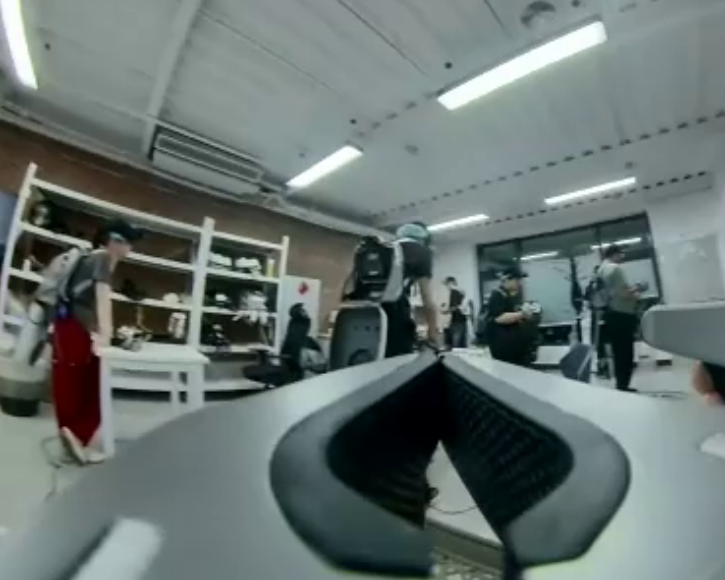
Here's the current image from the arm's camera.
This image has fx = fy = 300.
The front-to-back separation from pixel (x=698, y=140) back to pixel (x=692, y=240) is 85 centimetres.
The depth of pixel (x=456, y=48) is 156 centimetres.
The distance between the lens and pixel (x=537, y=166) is 300 centimetres.
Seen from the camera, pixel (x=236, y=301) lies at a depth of 374 centimetres.
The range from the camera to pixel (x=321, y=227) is 487 centimetres.
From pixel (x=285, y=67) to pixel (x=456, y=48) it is 140 centimetres.
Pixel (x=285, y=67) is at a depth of 199 centimetres.
